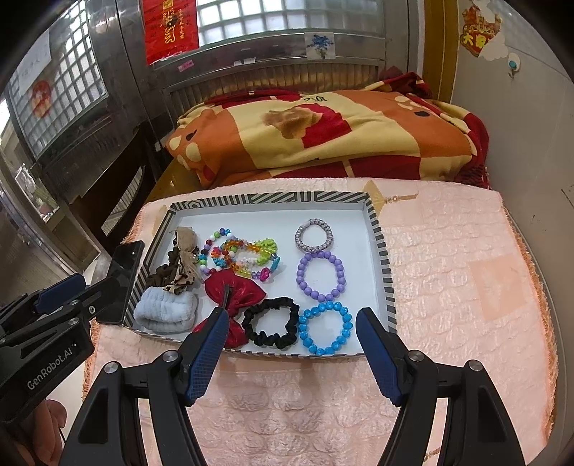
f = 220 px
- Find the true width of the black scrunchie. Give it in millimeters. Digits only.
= 60
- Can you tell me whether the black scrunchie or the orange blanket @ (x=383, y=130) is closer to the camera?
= black scrunchie
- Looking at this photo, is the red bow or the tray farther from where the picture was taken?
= tray
